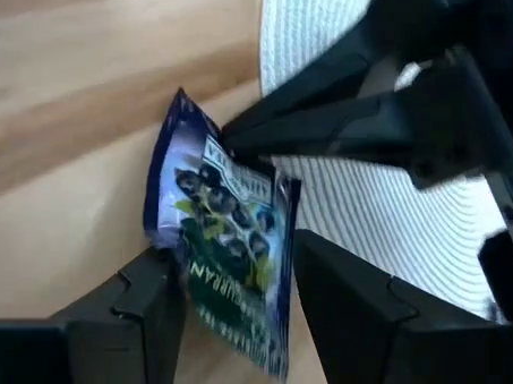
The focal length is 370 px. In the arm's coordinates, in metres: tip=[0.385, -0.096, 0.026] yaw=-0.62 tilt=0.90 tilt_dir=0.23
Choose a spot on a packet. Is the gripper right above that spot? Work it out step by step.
Packet: at (230, 248)
Spot straight below the gripper: (232, 249)
Offset right in the picture: about -0.001 m
Offset up in the picture: about 0.001 m
Picture right, in the arm's axes = (cos(yaw), sin(yaw)) = (cos(-0.62), sin(-0.62)) = (0.814, -0.581)
Picture up, in the arm's axes = (-sin(yaw), cos(yaw)) = (0.581, 0.814)
Move = offset right * picture right + offset up * picture up = -0.001 * (0.814, -0.581) + 0.001 * (0.581, 0.814) = (0.000, 0.001) m
Goal = tip + move = (0.385, -0.096) + (0.000, 0.001) = (0.385, -0.095) m
Distance to move = sqrt(0.000^2 + 0.001^2) = 0.001 m
Lined up (within 0.02 m)? 0.001 < 0.02, so yes
